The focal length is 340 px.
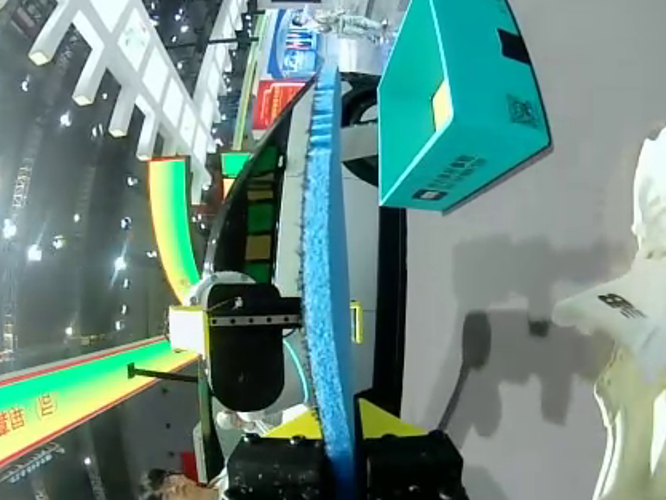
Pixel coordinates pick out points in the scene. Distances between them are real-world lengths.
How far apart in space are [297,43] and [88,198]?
16.445 ft

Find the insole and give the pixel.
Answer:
(325,262)

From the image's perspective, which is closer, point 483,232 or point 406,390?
point 483,232

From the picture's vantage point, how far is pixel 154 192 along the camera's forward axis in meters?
5.998

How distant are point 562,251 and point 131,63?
276.01 inches

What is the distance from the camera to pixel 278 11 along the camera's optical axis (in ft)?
20.104

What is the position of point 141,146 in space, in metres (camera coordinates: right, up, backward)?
(-3.815, 2.146, -5.780)

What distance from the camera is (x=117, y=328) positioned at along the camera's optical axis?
5.623 meters

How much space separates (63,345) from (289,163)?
4.956m

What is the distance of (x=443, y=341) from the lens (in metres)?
0.657

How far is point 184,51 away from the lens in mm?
6087

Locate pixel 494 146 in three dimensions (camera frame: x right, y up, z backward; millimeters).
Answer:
(196, 132, -371)

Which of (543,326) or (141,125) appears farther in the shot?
(141,125)

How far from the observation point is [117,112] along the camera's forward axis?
4967 millimetres

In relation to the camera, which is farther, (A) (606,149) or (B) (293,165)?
(B) (293,165)

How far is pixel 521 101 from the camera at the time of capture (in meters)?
0.340

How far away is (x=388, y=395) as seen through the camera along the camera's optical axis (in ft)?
7.987

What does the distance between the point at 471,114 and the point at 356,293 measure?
2.296 m
